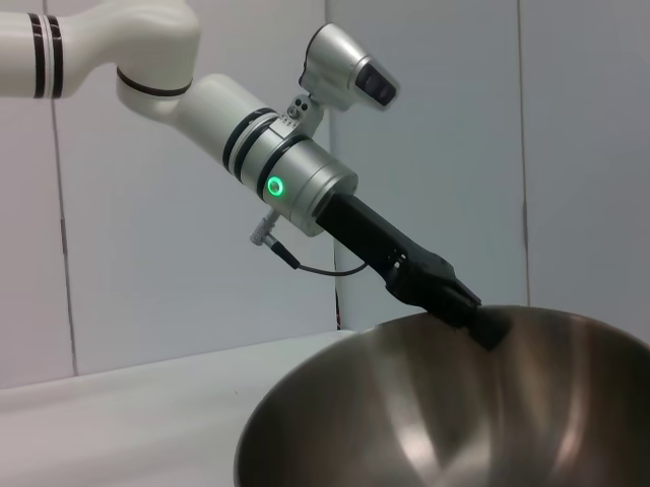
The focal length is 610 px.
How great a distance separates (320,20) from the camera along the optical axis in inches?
39.27

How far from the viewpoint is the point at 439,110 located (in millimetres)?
790

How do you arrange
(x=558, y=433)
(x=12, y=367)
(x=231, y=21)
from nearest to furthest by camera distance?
(x=558, y=433), (x=12, y=367), (x=231, y=21)

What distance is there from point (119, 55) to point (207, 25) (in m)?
0.506

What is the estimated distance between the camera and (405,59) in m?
0.840

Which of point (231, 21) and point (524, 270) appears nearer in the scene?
point (524, 270)

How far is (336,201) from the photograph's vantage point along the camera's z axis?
44.6cm

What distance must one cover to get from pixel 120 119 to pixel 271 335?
39.3 centimetres

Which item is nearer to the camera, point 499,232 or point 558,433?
point 558,433

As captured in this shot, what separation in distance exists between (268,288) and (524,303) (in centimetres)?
41.6

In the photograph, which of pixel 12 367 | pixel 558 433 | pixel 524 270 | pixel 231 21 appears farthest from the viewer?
pixel 231 21

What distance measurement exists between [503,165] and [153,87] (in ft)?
1.354

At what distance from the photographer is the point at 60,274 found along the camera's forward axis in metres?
0.809

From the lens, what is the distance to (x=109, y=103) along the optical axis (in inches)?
32.67

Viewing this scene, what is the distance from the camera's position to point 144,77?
445 millimetres

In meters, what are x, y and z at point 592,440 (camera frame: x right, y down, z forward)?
(0.159, 0.120, 0.380)

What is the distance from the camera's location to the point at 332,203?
1.467 ft

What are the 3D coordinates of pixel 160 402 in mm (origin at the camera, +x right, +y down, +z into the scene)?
(-191, 176, 691)

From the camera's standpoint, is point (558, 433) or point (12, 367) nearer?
point (558, 433)

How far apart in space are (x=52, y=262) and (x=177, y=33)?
0.484m

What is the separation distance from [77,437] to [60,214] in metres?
0.330

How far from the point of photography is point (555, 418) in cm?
39.5

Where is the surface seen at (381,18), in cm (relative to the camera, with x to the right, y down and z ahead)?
(7.0, -32.2, 87.9)
